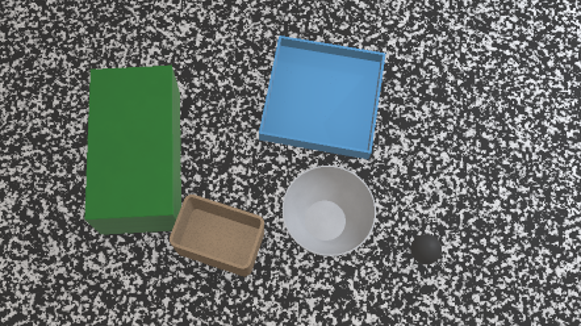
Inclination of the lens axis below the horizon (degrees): 70°
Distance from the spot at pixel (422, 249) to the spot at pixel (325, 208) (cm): 14.0 centimeters
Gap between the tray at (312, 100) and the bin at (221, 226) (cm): 12.0 centimeters
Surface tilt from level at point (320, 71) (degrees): 0°
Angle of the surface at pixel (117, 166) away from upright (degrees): 90°
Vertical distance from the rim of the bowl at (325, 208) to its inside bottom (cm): 5.5 centimeters
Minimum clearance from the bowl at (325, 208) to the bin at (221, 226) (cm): 2.5 centimeters
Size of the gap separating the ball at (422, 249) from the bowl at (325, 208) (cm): 6.3 centimeters
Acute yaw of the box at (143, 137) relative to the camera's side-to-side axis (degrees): 86°
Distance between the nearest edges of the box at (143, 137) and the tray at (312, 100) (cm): 11.1 centimeters
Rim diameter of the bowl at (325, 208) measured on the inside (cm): 11.6 centimeters
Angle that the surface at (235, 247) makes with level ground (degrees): 0°
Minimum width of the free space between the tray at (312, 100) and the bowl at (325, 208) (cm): 4.6 centimeters
